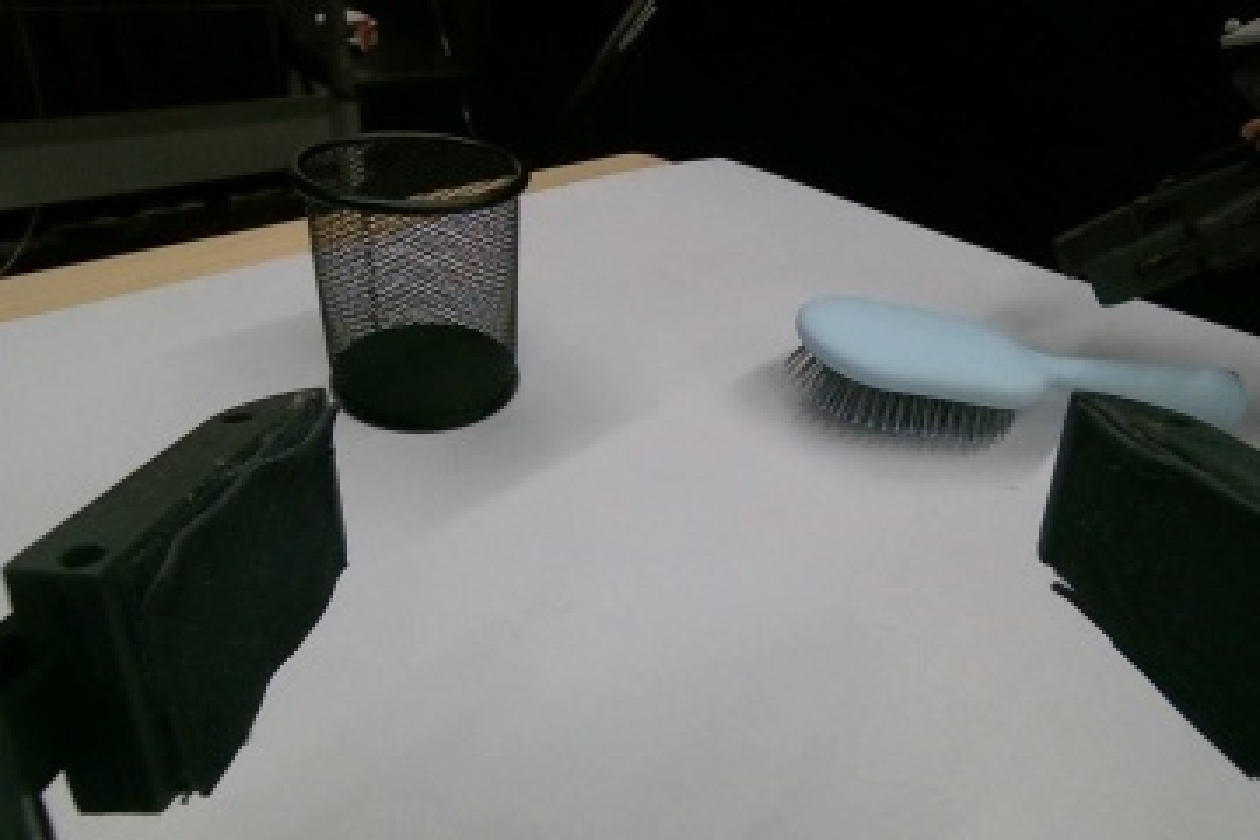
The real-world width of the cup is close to 7.5 centimetres.
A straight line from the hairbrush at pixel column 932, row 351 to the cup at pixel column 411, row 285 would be 22.4 centimetres long.
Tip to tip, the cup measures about 12.6 centimetres.
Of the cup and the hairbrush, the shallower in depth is the cup.
